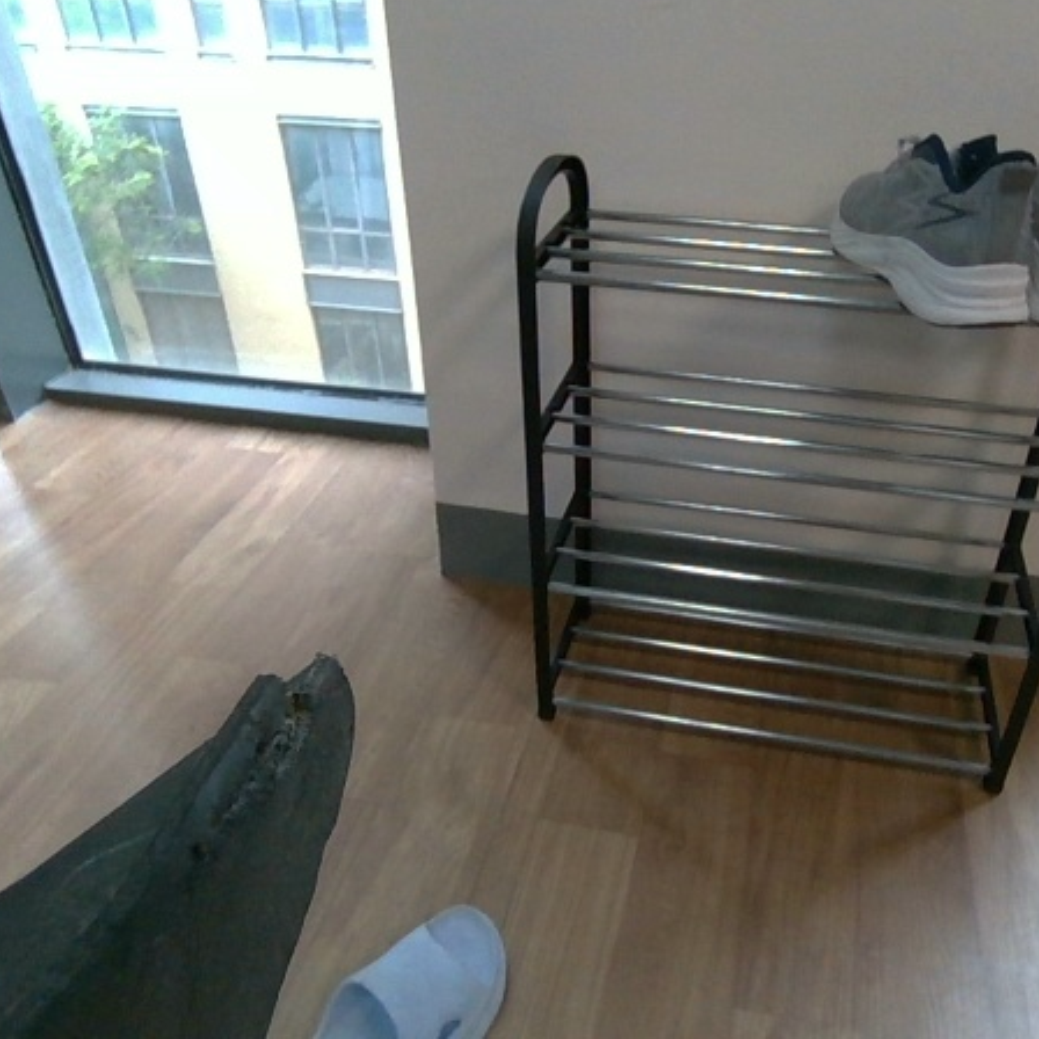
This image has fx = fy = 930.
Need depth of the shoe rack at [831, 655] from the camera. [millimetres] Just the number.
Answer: 1027
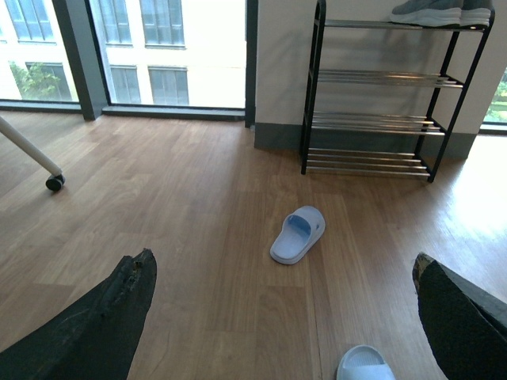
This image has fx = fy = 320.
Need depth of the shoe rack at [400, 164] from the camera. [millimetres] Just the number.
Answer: 1271
